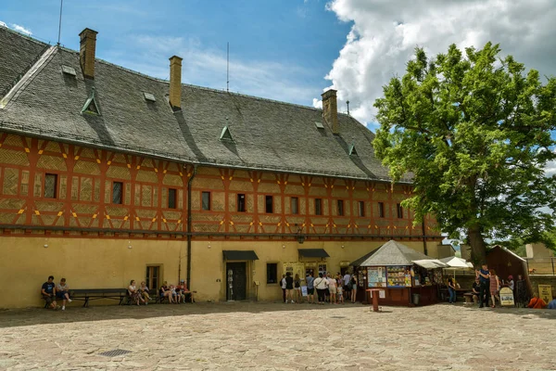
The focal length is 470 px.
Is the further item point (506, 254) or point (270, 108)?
point (270, 108)

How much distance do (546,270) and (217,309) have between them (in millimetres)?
18410

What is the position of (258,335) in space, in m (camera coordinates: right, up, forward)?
(-0.49, -3.68, 11.55)

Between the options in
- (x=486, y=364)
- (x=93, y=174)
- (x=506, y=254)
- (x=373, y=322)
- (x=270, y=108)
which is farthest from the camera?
(x=270, y=108)

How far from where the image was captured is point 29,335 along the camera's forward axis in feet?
35.1

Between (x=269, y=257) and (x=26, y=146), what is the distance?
11.5 m

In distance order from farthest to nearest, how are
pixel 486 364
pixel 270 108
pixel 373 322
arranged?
1. pixel 270 108
2. pixel 373 322
3. pixel 486 364

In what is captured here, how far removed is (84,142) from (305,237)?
1145cm

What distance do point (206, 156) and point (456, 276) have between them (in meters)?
15.4

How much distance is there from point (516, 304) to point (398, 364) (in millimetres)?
12269

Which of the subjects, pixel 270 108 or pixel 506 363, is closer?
pixel 506 363

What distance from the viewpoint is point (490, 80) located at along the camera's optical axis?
18.2 metres

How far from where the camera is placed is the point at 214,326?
13031 mm

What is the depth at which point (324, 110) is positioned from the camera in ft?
99.1

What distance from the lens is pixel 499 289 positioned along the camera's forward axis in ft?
58.3

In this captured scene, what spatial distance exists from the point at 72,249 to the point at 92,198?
1.98 m

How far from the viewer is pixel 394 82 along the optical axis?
20594 millimetres

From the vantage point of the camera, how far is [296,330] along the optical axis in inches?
487

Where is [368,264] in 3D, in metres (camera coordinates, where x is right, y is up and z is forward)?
(3.95, -3.47, 20.52)

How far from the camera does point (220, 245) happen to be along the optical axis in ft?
69.8

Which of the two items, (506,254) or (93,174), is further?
(506,254)

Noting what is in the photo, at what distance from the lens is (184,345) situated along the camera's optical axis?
9945 millimetres

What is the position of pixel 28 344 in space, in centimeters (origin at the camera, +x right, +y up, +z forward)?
(-512, -326, 962)
